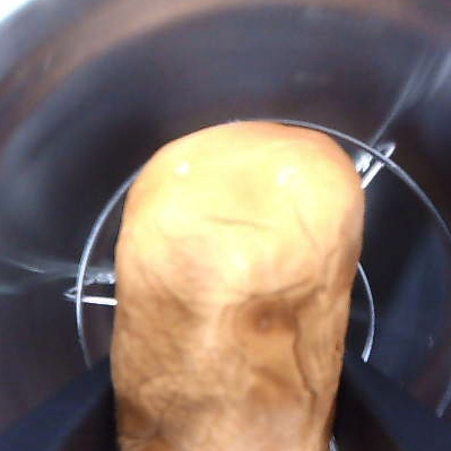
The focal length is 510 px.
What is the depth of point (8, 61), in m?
0.102
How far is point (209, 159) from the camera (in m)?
0.085
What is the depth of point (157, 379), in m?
0.081
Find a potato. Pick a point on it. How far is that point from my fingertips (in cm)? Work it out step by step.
Where the fingertips would meet: pixel (231, 358), depth ~ 12.3 cm
Potato: pixel (235, 322), depth ~ 7.7 cm
Forward = object depth - fingertip depth = 7.7 - 12.3 = -4.6 cm
Right of the fingertips ~ 0.0 cm
Down from the fingertips ~ -1.6 cm
Straight-line distance = sqrt(forward**2 + right**2 + down**2) = sqrt((-4.6)**2 + 0.0**2 + (-1.6)**2) = 4.9 cm
